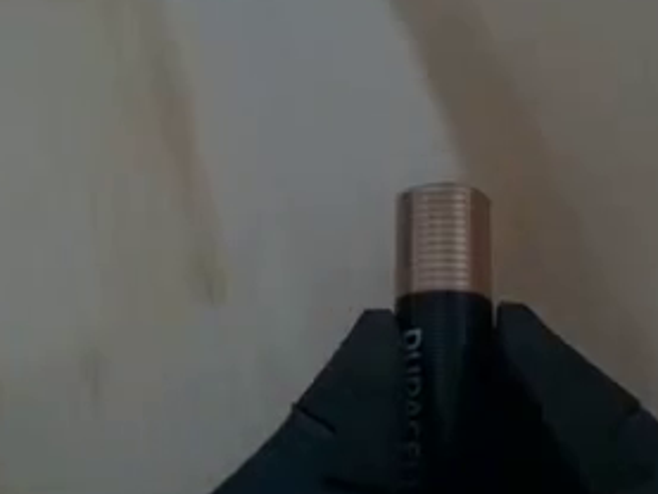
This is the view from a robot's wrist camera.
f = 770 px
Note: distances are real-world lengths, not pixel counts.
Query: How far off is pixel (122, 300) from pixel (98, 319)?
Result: approx. 0.5 centimeters
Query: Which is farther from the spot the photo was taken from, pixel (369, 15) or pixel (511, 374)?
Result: pixel (369, 15)
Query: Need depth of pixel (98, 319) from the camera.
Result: approx. 14.0 centimeters
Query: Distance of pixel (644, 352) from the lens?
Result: approx. 11.2 centimeters
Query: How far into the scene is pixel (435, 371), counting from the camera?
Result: approx. 9.3 centimeters
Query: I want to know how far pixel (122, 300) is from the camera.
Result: approx. 14.0 centimeters
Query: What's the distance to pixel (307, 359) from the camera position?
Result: approx. 12.6 centimeters
